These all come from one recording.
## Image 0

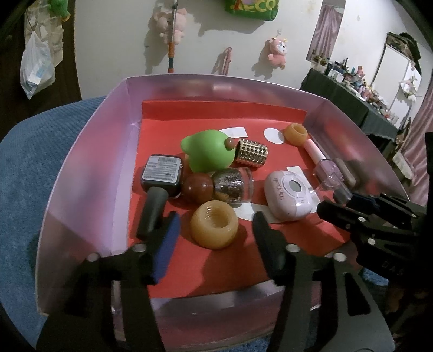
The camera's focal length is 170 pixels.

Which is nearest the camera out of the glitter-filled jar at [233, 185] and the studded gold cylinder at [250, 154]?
glitter-filled jar
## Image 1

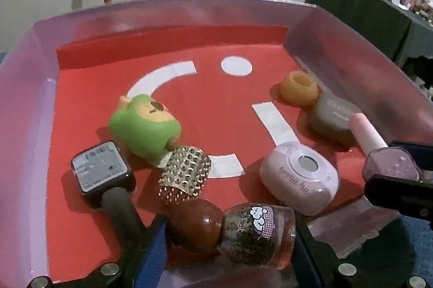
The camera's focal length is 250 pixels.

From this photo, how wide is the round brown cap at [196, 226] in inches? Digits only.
0.9
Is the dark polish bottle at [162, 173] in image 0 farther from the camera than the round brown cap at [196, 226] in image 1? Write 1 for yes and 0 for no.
1
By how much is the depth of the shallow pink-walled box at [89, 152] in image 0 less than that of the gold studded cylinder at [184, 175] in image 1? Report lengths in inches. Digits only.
1.6
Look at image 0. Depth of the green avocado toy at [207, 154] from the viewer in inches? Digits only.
5.1
